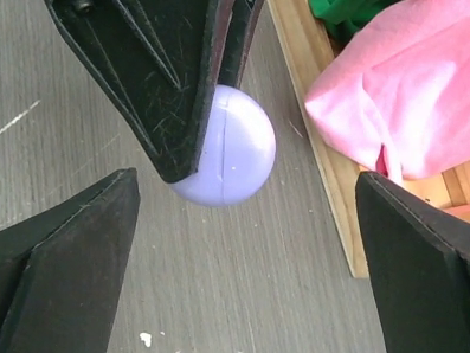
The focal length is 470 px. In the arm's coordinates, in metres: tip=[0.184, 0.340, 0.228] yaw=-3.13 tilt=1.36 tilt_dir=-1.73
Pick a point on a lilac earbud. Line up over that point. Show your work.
Lilac earbud: pixel (237, 160)
Going straight down, the gripper lands at: (49, 257)
Gap right in the image ≈ 0.009 m
Gap up in the image ≈ 0.014 m
Image right, in the arm's axes = (cos(yaw), sin(yaw)) = (cos(-3.13), sin(-3.13)) = (-1.000, -0.012)
Image up, in the arm's axes = (-sin(yaw), cos(yaw)) = (0.012, -1.000)
Move = gap right · image right + gap up · image up = 0.009 · (-1.000, -0.012) + 0.014 · (0.012, -1.000) = (-0.009, -0.014) m
New position = tip + move = (0.184, 0.340) + (-0.009, -0.014) = (0.175, 0.326) m
Distance to move = √((-0.009)² + (-0.014)²) = 0.017 m
Lined up already (within 0.02 m)? 0.017 < 0.02, so yes
